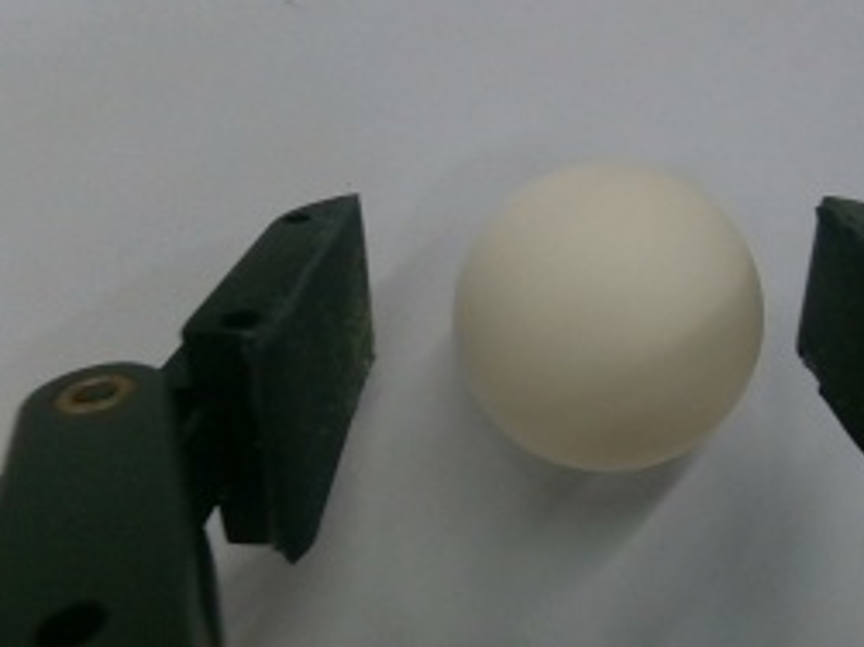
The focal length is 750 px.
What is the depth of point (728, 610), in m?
0.11
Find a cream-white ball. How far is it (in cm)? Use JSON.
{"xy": [607, 318], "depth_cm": 8.4}
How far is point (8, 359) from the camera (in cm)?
10.3
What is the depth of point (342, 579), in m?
0.10
